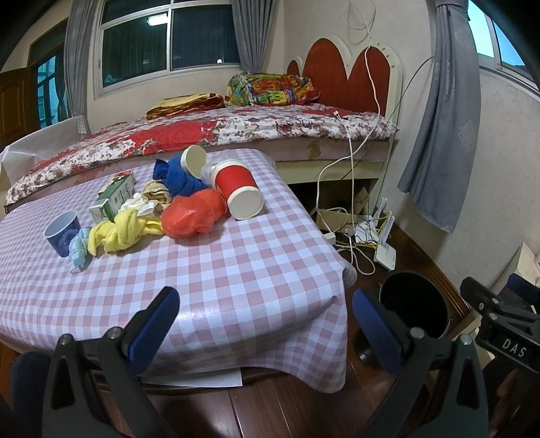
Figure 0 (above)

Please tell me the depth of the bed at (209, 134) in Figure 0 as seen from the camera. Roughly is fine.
Approximately 59 cm
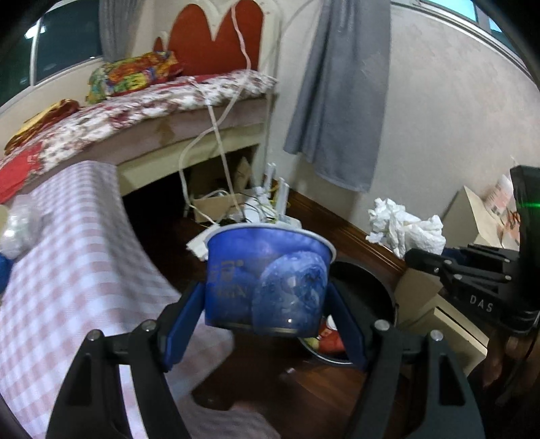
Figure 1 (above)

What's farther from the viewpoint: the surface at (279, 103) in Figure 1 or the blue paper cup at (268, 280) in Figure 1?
The surface at (279, 103) in Figure 1
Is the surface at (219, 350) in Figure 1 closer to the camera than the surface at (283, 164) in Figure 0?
Yes
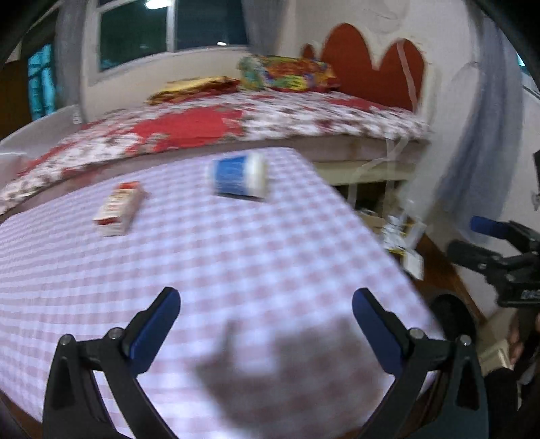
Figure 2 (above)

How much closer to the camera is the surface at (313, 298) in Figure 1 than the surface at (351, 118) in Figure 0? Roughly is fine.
64 cm
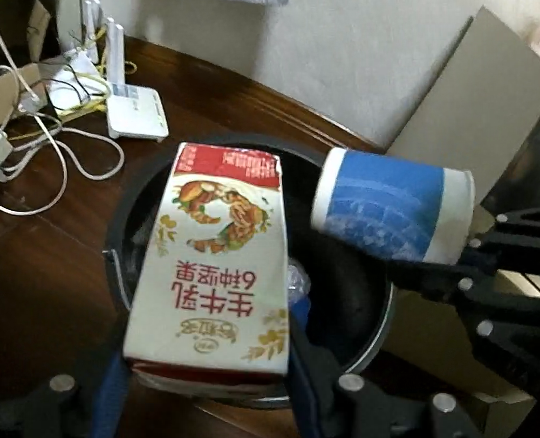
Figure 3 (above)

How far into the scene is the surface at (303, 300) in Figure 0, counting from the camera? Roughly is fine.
Approximately 20 cm
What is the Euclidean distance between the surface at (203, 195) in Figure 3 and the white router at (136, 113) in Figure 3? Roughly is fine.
Approximately 51 cm
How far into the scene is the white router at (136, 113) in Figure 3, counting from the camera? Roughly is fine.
Approximately 56 cm
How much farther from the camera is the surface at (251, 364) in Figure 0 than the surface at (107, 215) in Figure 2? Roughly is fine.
6 cm
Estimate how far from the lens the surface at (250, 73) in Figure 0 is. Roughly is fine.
Approximately 136 cm
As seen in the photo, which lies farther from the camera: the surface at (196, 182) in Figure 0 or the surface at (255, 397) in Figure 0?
The surface at (255, 397) in Figure 0
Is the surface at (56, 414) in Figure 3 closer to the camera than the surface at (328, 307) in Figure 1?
Yes
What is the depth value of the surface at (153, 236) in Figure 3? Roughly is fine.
Approximately 11 cm
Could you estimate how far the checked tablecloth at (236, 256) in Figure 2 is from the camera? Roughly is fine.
Approximately 24 cm
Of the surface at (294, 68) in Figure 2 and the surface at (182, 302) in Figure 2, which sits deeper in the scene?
The surface at (294, 68) in Figure 2
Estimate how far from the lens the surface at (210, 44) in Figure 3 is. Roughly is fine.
Approximately 62 cm
